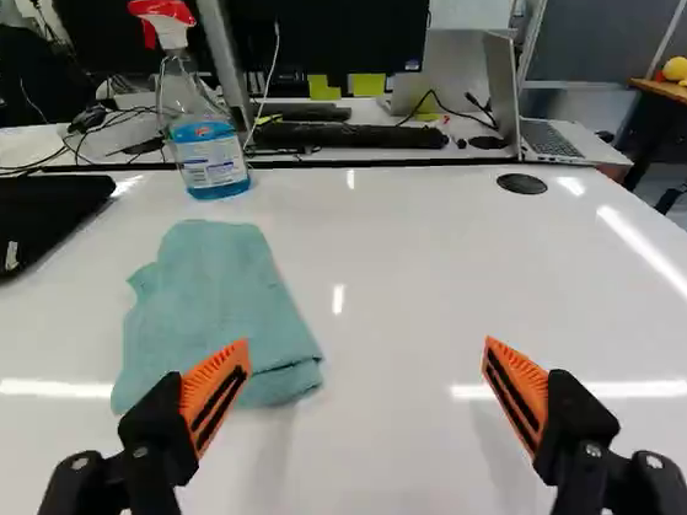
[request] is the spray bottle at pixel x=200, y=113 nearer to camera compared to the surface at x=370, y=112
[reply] yes
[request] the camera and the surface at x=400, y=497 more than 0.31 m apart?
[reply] no
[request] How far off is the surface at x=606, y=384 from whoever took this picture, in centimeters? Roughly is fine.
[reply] 23
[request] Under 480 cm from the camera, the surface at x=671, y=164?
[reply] yes
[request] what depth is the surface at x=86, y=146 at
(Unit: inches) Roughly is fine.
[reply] 27
